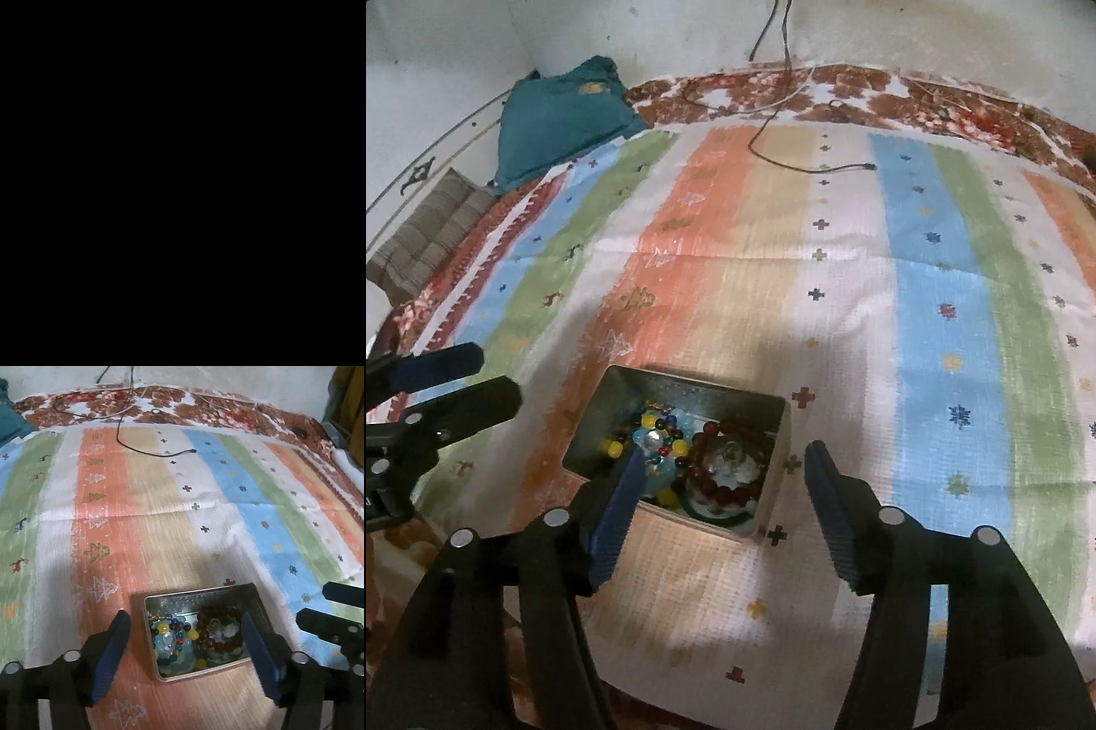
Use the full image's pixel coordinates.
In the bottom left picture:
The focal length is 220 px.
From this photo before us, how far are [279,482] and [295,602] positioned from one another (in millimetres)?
393

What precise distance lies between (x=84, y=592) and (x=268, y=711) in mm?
286

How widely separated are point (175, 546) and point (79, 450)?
0.380 meters

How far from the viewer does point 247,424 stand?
822 mm

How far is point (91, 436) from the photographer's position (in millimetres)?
532

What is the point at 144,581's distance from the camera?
0.304 metres

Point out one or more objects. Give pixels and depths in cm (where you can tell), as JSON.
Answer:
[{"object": "black cable", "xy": [147, 453]}, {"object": "dark red bead bracelet", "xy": [219, 632]}, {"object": "multi-coloured bead bracelet", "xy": [173, 642]}, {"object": "striped cloth", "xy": [96, 539], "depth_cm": 33.0}, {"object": "open metal tin", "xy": [200, 591], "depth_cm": 24.5}]

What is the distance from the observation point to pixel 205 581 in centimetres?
32.6

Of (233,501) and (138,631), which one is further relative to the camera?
(233,501)

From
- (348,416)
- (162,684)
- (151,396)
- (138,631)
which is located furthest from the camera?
(348,416)

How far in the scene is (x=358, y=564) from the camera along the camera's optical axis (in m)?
0.439

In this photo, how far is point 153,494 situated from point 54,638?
314 millimetres

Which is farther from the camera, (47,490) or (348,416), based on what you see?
(348,416)

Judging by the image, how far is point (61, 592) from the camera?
26.0 centimetres

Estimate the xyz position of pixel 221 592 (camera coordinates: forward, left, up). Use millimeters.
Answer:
(260, -48, -54)

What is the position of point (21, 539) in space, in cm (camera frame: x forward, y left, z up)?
(29.7, 27.0, 1.8)

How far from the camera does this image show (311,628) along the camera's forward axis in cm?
12.9

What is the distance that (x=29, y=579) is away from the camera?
0.858 ft
